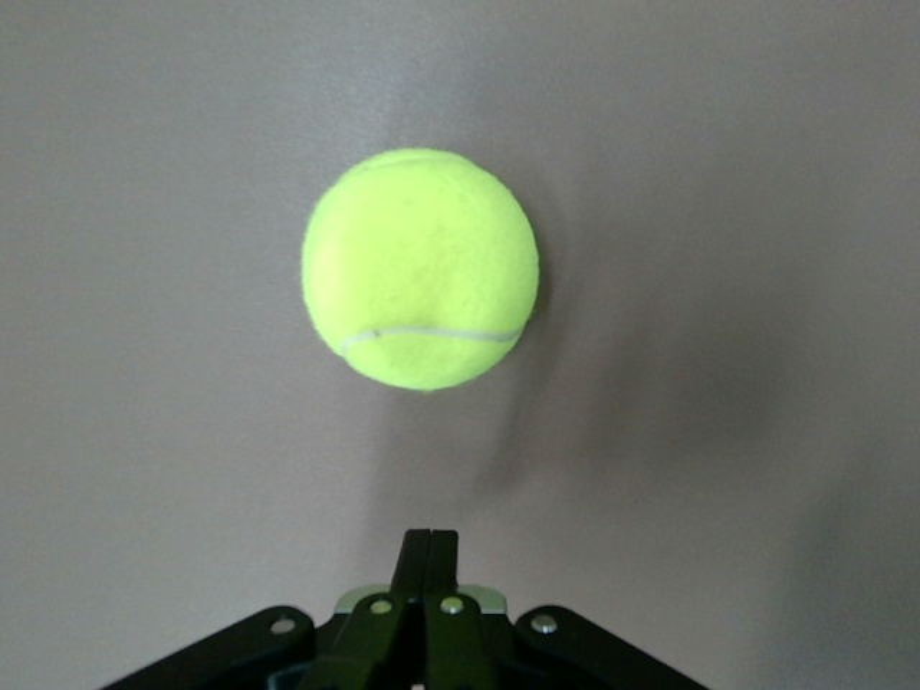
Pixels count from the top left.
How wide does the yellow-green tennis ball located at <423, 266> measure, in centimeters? Something like 5.8 cm.
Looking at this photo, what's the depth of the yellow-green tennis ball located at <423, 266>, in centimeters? About 12.7 cm.
